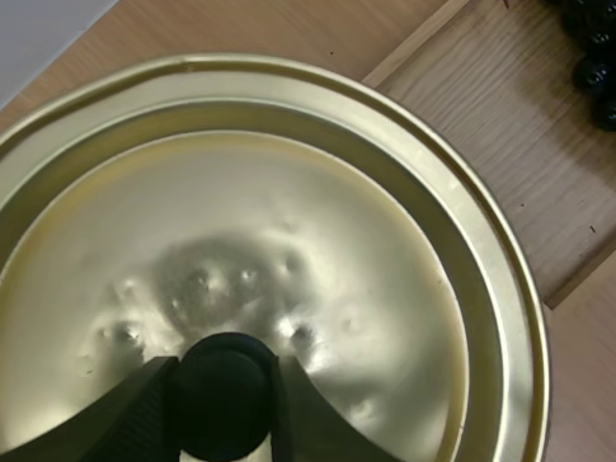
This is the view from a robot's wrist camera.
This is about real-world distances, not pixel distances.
1. Please estimate how far point (x=539, y=47) lies from point (x=141, y=437).
About 290 mm
2. please estimate depth for point (x=141, y=437)
About 94 mm
3. How far away from the viewer does point (x=137, y=175) sit?
About 135 mm
4. From where this photo was taken, how far away is point (x=598, y=312)?
About 274 mm
5. How far is point (x=130, y=253) away from point (x=137, y=175)?
About 22 mm
6. Not the pixel distance, the real one: how far is point (x=598, y=312) from point (x=34, y=161)?
About 280 mm
7. which of point (x=539, y=47) and point (x=34, y=161) does the camera see from farther away
Point (x=539, y=47)
8. Need to know the nearer one: point (x=130, y=57) or point (x=130, y=253).
Point (x=130, y=253)
